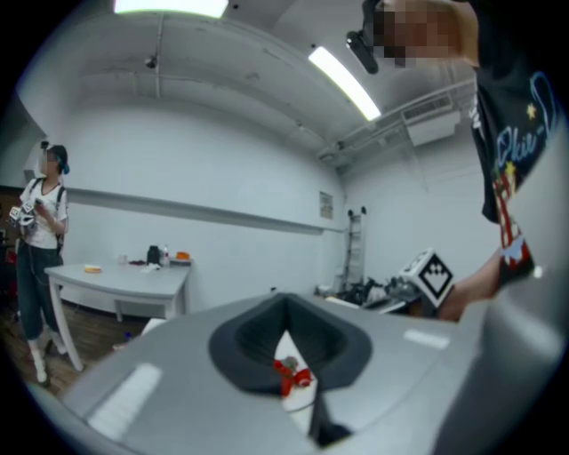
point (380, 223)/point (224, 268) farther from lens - point (380, 223)
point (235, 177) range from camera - 1.70 metres
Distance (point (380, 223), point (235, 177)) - 2.78 metres
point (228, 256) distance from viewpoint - 1.65 metres
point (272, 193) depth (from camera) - 2.02 metres
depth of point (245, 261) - 1.78 metres
